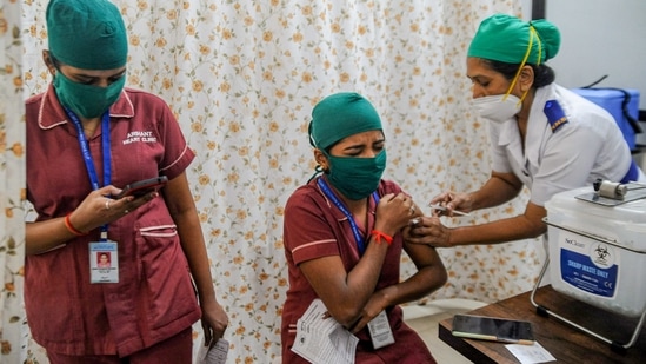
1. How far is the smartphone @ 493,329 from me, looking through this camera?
It's 1.7 meters away.
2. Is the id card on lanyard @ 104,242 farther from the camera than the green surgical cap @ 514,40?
No.
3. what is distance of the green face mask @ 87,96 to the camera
Roughly 1.6 meters from the viewpoint.
